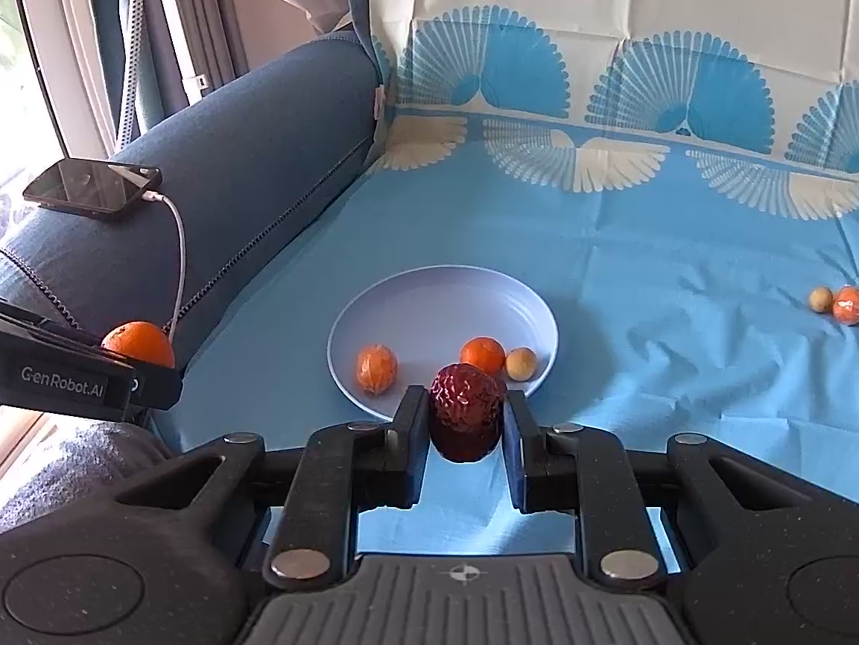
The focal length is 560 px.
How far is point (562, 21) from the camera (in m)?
0.714
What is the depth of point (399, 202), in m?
0.697
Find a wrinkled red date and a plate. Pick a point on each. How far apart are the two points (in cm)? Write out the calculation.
Wrinkled red date: pixel (465, 399), depth: about 12.8 cm
Plate: pixel (428, 312), depth: about 52.3 cm
Gap in the image plane: about 3.8 cm
Depth gap = 52.3 - 12.8 = 39.5 cm
Straight-line distance = sqrt(gap in the image plane^2 + depth gap^2) = sqrt(3.8^2 + 39.5^2) = 39.7 cm
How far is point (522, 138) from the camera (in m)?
0.790
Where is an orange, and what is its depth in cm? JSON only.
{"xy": [138, 338], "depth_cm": 21.1}
